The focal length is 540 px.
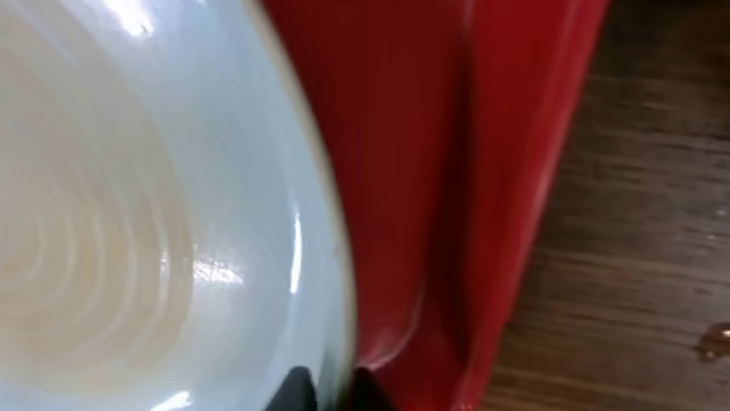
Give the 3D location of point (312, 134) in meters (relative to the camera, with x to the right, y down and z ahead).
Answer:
(-0.009, -0.013, 0.094)

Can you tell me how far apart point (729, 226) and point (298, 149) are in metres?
0.073

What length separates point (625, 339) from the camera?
4.33 inches

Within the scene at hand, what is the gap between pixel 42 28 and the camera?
9.0cm

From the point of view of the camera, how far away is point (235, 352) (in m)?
0.116

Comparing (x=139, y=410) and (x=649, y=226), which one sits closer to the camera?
(x=649, y=226)

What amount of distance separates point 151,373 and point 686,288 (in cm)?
11.4

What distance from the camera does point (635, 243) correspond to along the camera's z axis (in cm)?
9.7

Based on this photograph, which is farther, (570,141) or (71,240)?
(71,240)

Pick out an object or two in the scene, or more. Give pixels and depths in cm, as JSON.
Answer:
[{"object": "red tray", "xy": [388, 114], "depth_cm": 9.2}]

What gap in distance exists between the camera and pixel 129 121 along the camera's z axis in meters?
0.096

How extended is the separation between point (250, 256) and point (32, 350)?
2.76 inches

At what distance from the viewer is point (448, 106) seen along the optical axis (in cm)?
8.9

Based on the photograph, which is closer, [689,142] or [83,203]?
[689,142]

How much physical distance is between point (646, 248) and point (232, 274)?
0.253 ft

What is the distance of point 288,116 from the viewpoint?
92 mm

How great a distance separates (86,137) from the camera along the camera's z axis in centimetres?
9.9

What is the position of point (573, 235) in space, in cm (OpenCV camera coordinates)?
(3.7, 0.5, 9.9)
